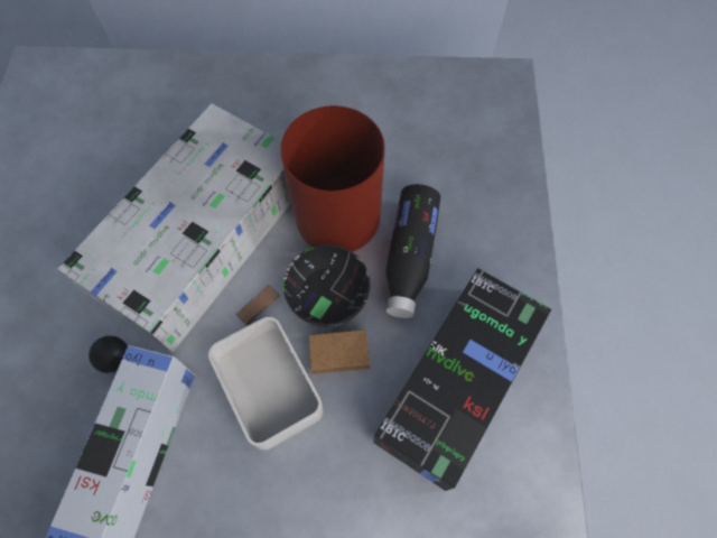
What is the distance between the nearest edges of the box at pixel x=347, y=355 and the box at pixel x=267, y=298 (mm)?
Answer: 63 millimetres
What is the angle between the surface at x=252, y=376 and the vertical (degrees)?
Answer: 90°
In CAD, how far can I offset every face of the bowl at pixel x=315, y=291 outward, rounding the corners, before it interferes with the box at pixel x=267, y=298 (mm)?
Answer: 19 millimetres
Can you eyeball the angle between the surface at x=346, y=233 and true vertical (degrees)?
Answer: 0°
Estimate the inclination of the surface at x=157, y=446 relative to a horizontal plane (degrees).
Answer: 90°
